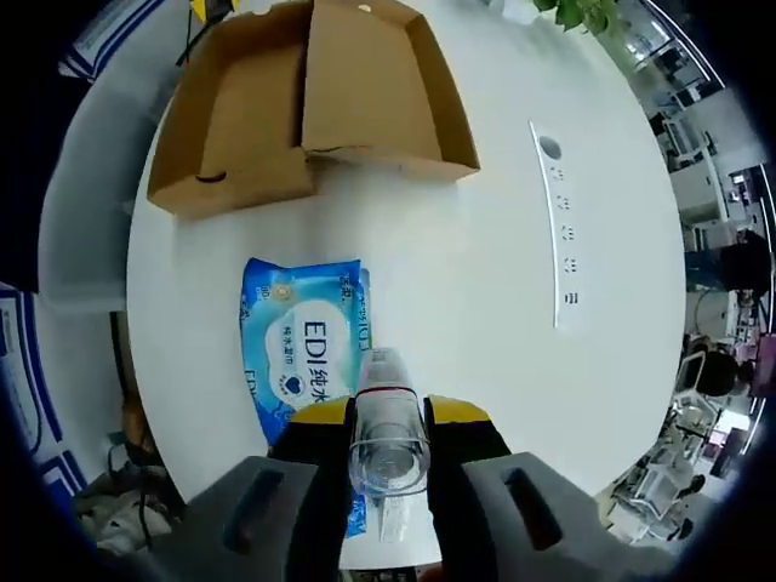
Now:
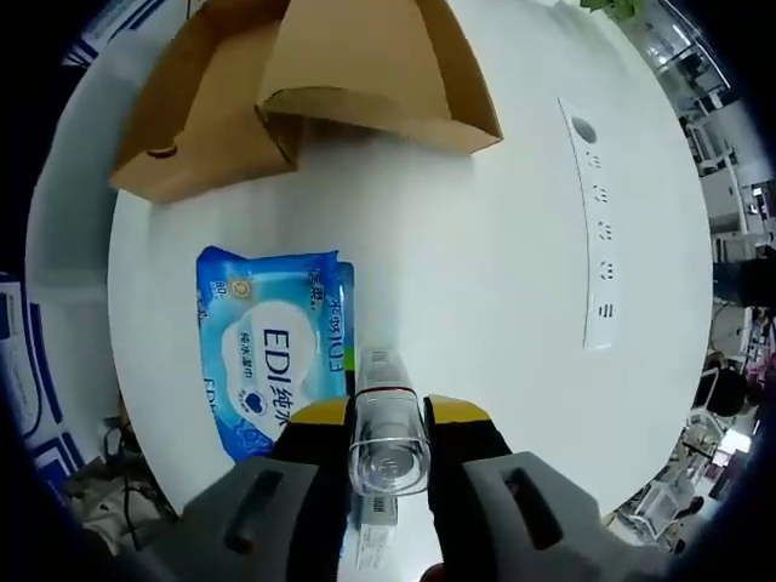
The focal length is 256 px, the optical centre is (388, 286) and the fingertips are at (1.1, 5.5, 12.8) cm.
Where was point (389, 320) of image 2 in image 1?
[391, 321]
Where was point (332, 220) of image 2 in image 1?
[348, 235]
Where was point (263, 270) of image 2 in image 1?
[303, 276]
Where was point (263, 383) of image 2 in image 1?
[303, 367]
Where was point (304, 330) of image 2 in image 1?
[338, 321]
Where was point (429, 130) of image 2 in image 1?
[423, 165]
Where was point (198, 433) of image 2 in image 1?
[233, 422]
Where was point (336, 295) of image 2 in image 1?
[362, 292]
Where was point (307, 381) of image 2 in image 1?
[340, 361]
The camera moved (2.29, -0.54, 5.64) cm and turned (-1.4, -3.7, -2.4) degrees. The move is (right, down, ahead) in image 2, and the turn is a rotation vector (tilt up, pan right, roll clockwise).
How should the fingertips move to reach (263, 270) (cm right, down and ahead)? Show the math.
Match in image 1: (303, 276)
Lens distortion: too large to triangulate
Depth by eye ~ 14.7 cm
Right of the camera ~ -7.8 cm
Down from the camera ~ -1.0 cm
Offset = (right, down, depth) - fingertips = (-7.8, -1.0, 14.7) - (1.1, 5.5, 12.8) = (-8.9, -6.5, 1.9) cm
Would the fingertips close on that exact spot? no
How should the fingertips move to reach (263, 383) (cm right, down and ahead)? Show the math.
Match in image 1: (303, 367)
Lens distortion: too large to triangulate
Depth by eye ~ 15.0 cm
Right of the camera ~ -8.5 cm
Down from the camera ~ 6.6 cm
Offset = (right, down, depth) - fingertips = (-8.5, 6.6, 15.0) - (1.1, 5.5, 12.8) = (-9.6, 1.1, 2.2) cm
Would the fingertips close on that exact spot? no
